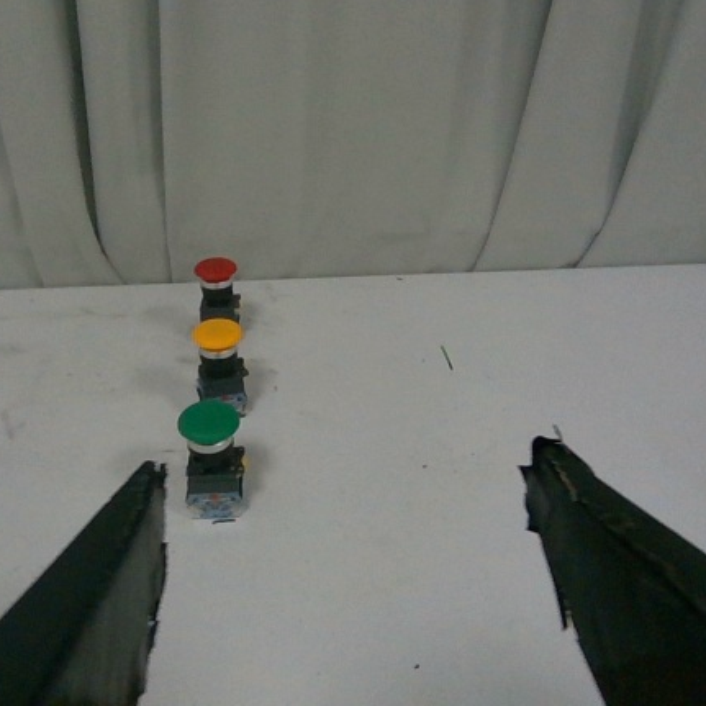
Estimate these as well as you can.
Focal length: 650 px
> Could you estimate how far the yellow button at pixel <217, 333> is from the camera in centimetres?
48.7
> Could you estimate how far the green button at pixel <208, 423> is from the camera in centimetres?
39.7
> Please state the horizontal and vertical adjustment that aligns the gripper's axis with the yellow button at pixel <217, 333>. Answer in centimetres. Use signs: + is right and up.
(-4.6, -18.2)
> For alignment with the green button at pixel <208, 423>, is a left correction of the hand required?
Yes
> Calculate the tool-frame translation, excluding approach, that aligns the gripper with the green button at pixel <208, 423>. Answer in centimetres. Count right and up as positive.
(-4.4, -18.3)
